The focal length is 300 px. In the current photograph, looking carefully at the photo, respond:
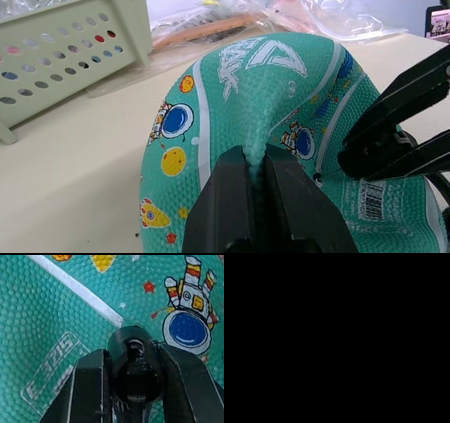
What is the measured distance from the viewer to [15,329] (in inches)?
4.12

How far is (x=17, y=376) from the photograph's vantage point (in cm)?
10.7

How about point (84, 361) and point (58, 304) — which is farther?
point (58, 304)

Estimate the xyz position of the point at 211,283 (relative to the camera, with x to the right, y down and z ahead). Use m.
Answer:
(0.033, -0.018, 0.102)

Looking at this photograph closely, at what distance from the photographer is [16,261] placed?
0.335 feet

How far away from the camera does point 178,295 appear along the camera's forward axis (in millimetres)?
116

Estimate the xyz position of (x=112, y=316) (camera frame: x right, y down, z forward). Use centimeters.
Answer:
(0.0, -0.9, 12.2)

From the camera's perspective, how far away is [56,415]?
0.068 meters

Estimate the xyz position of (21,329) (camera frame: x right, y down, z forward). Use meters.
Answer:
(-0.032, -0.003, 0.106)

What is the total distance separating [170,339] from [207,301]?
0.87 inches

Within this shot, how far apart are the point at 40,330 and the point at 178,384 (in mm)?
56

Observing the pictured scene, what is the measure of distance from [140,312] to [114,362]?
35 mm

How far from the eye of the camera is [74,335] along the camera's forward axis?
0.119 meters

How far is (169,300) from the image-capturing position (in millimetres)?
118

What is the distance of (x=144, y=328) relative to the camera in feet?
0.404

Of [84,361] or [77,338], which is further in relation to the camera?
[77,338]

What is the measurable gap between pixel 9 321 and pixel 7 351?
1.0cm

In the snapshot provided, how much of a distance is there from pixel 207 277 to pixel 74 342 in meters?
0.054

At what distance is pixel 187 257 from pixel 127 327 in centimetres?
3.2

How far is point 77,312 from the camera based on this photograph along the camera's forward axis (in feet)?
0.388
